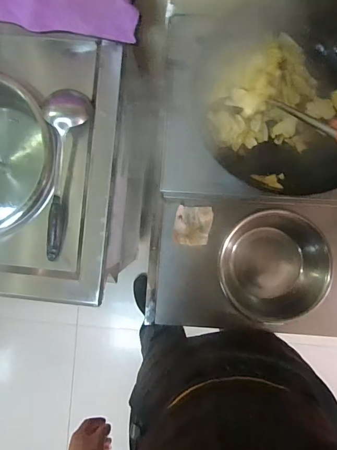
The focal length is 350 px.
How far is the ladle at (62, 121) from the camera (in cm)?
70.0
